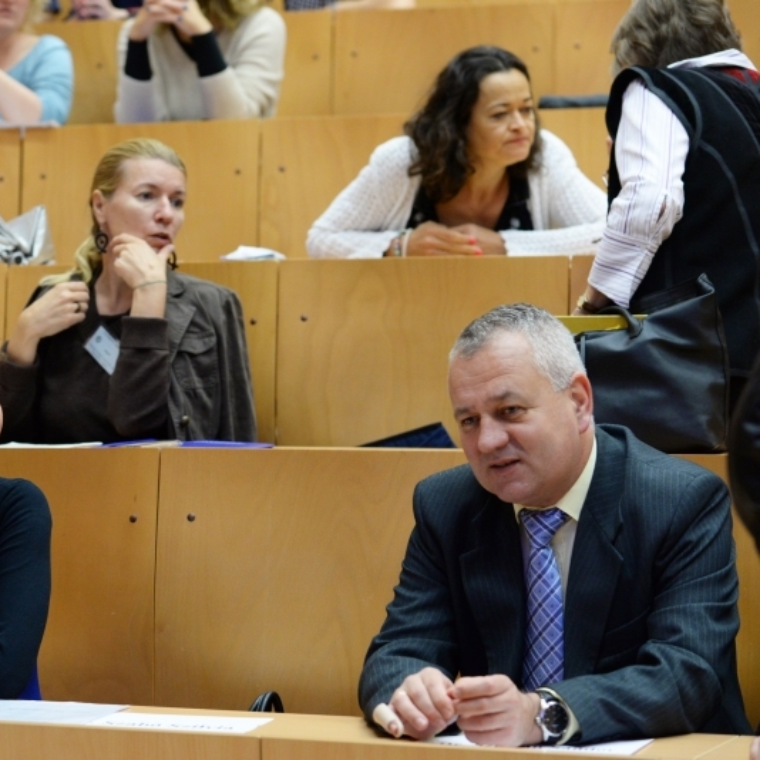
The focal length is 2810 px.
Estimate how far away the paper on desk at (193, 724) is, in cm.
351.3
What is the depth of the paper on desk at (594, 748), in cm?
324.8
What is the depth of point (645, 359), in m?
4.46
